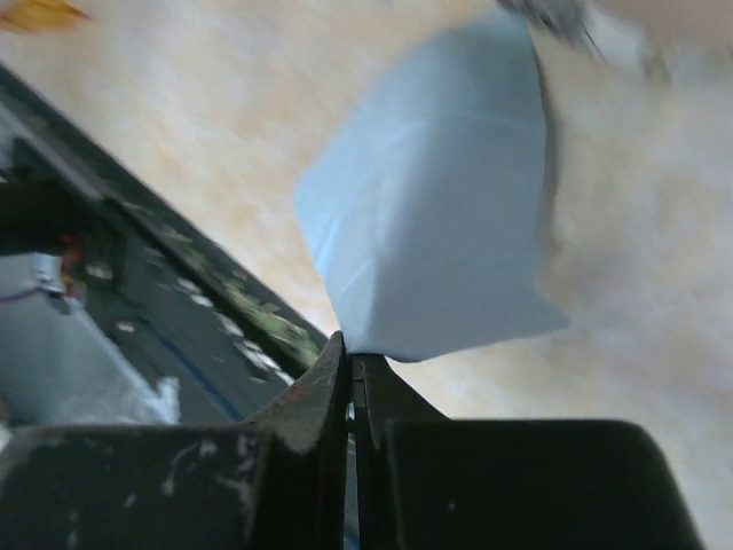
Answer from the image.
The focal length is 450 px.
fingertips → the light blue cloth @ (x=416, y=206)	5 cm
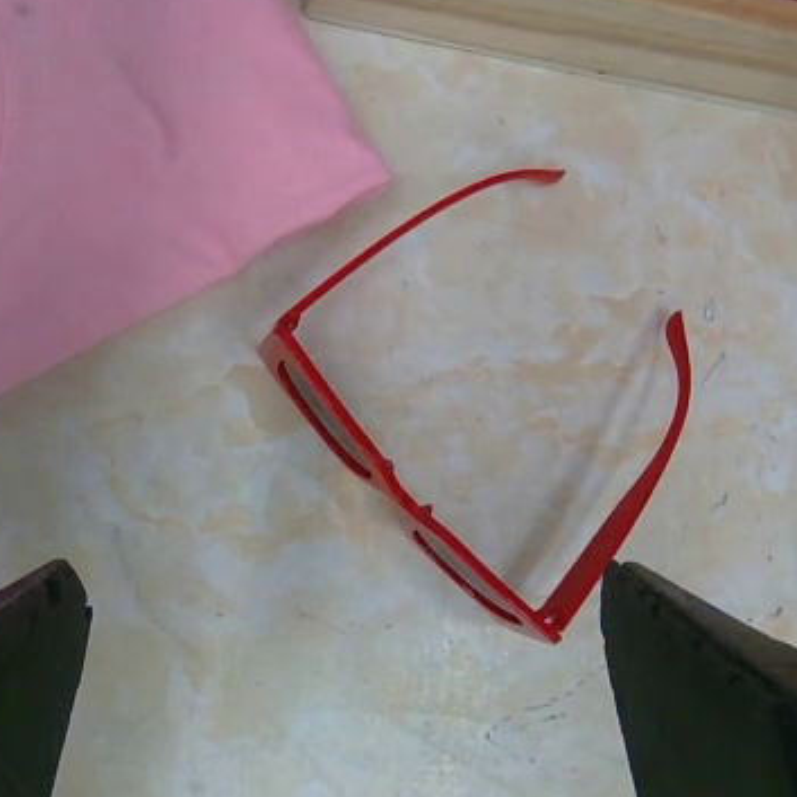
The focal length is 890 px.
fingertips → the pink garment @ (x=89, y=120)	21 cm
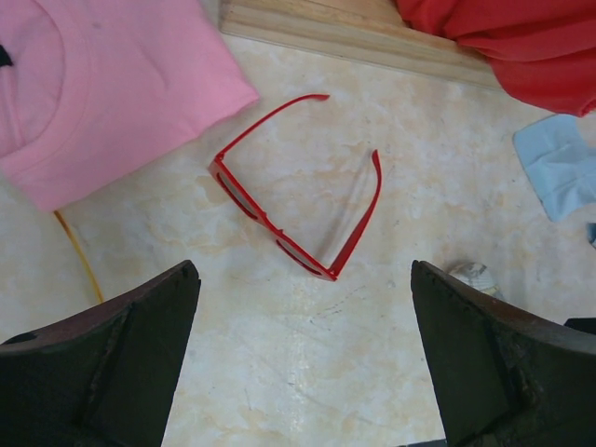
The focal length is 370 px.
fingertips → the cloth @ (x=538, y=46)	31 cm
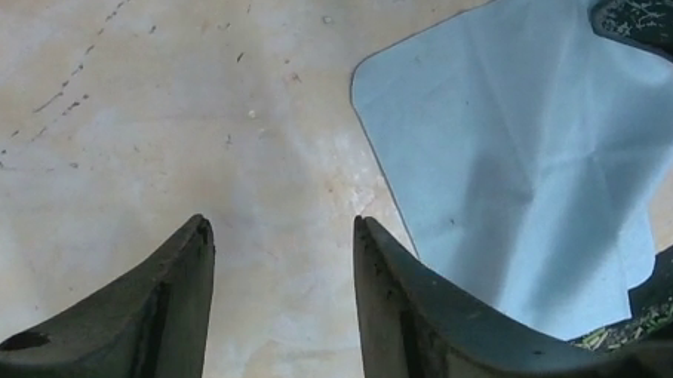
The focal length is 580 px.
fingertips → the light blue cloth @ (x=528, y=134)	12 cm
